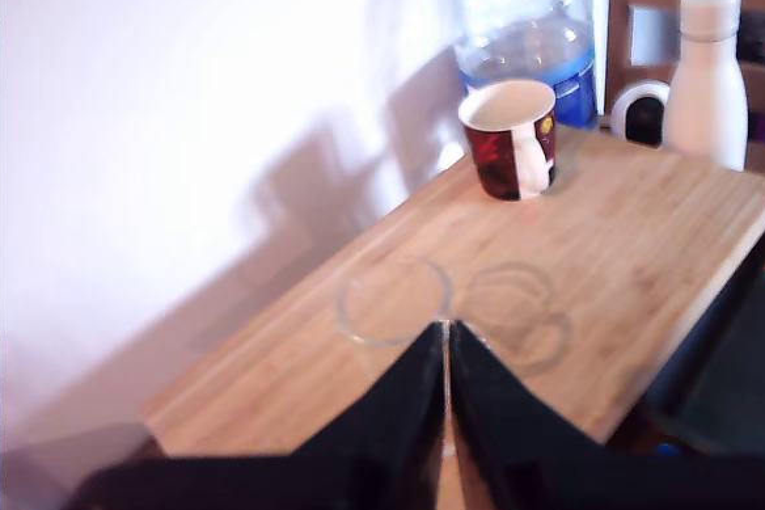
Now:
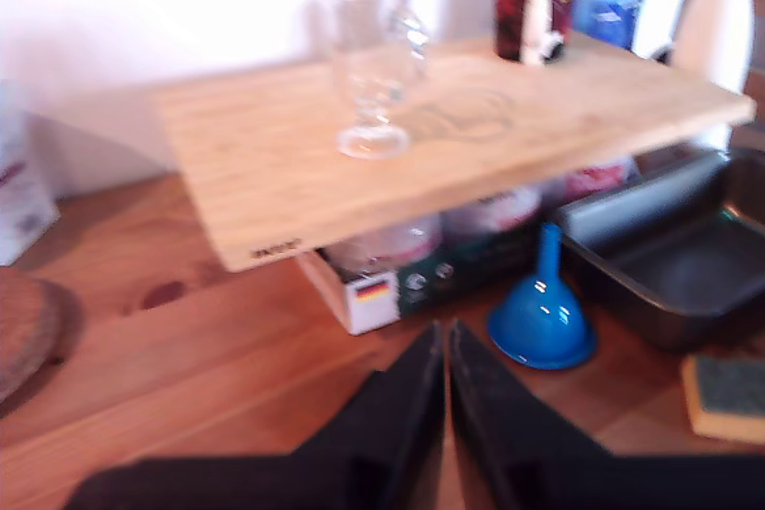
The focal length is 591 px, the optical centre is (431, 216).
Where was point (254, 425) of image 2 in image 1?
out of view
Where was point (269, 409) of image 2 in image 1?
out of view
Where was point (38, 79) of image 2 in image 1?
out of view
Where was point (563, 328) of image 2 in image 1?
out of view
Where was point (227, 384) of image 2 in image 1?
out of view
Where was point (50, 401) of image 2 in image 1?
out of view
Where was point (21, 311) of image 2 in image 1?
out of view
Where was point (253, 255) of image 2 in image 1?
out of view
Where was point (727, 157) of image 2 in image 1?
hidden
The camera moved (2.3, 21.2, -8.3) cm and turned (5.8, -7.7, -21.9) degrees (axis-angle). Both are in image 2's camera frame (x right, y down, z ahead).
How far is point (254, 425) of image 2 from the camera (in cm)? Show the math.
Same point in image 1: out of view, so can't triangulate
Depth ~ 40.2 cm
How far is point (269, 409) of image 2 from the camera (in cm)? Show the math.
Same point in image 1: out of view, so can't triangulate
Depth ~ 41.4 cm
